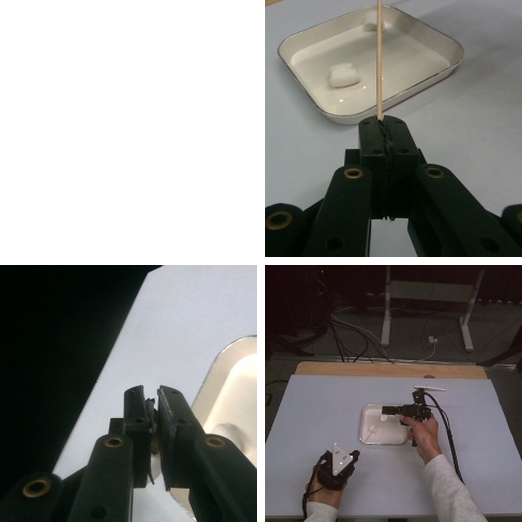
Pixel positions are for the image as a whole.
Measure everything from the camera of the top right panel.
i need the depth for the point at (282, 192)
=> About 15.3 cm.
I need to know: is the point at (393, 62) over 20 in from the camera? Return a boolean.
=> False
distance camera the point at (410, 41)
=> About 26.7 cm.
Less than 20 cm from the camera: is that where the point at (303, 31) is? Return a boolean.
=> False
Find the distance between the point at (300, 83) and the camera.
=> About 19.6 cm.
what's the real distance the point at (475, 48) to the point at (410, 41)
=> About 6.9 cm.
